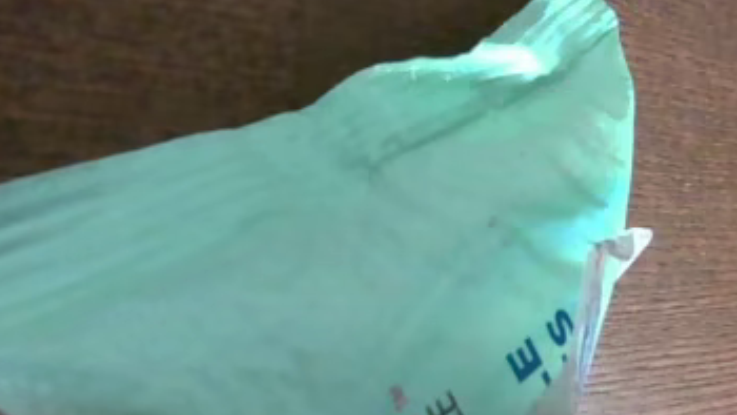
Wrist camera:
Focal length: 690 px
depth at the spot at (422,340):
8.1 centimetres
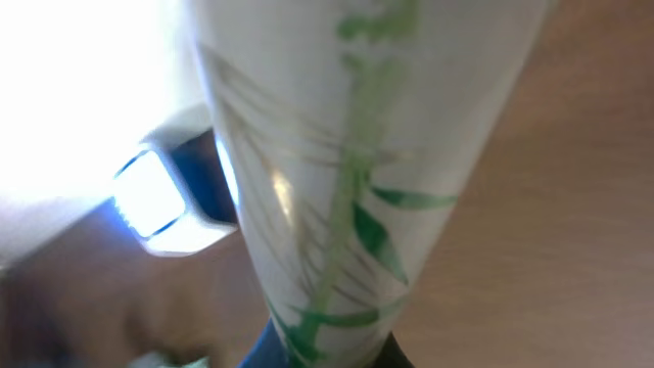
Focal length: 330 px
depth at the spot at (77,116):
33.4 centimetres
